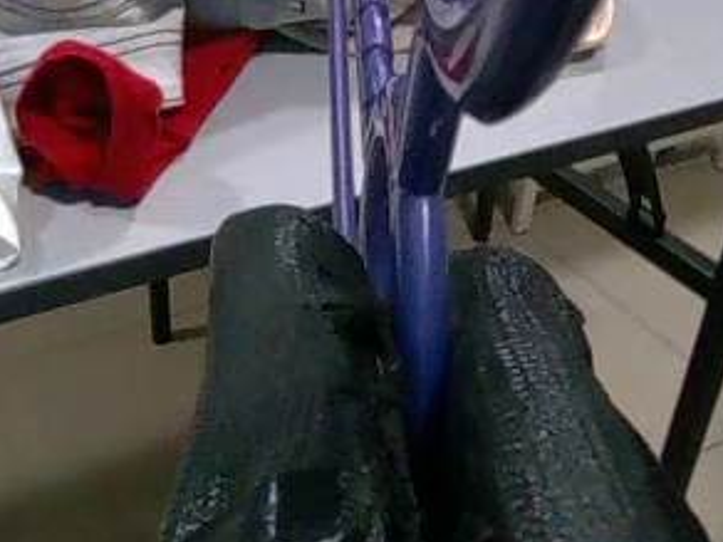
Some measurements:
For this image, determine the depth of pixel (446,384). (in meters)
0.076 m
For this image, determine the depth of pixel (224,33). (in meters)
0.545 m
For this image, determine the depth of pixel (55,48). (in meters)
0.405 m
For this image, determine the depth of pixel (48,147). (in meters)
0.409 m
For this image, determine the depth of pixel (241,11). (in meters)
0.538 m
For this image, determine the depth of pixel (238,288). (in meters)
0.079 m
